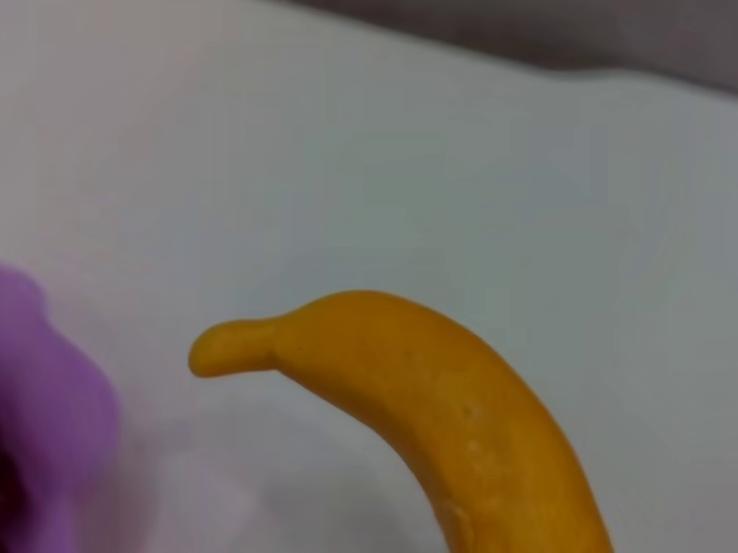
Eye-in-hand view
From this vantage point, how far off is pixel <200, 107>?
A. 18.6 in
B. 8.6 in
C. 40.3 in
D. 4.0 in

A

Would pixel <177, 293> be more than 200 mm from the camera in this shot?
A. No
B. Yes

B

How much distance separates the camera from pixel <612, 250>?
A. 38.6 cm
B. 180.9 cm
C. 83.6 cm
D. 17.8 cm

A

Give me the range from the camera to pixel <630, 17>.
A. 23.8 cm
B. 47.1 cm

B

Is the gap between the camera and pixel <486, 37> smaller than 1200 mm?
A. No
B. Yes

B

